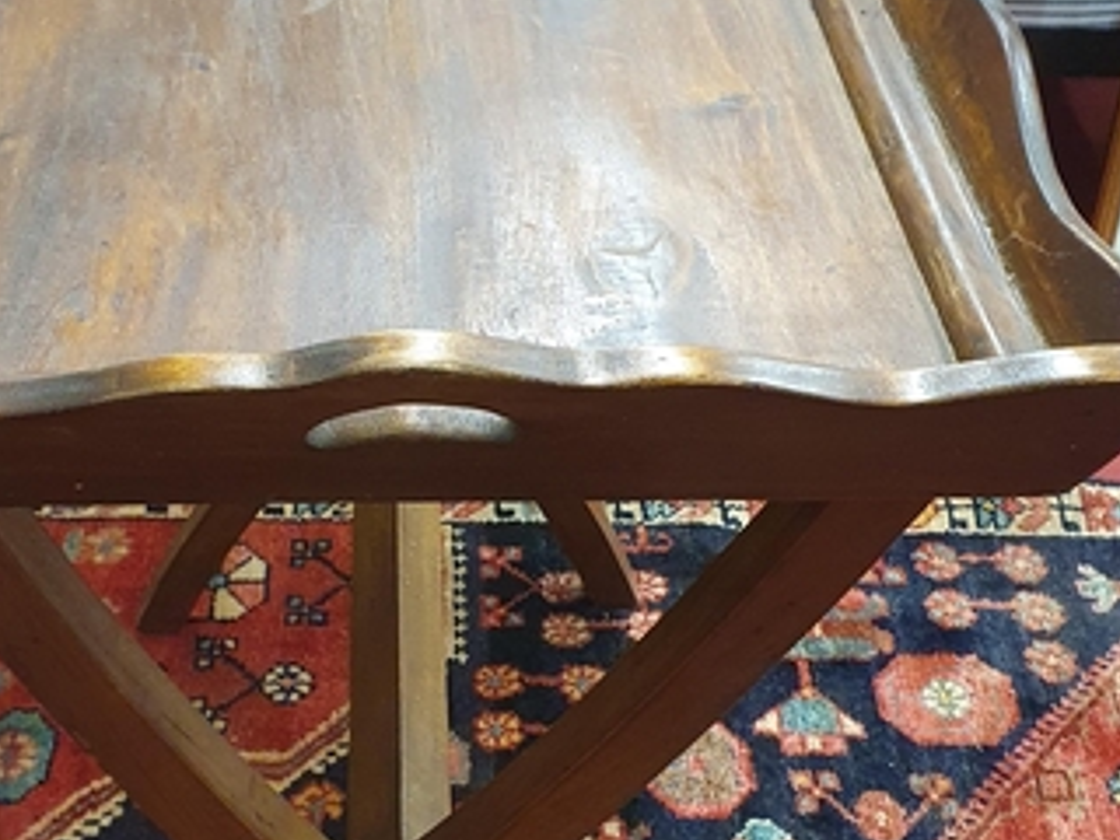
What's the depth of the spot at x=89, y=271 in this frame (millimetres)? about 1046 mm
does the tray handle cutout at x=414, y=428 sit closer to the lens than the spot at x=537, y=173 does yes
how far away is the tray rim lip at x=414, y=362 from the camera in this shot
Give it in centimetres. about 89.2 cm
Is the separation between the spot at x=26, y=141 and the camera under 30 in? no
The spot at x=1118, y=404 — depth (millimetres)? about 907 mm
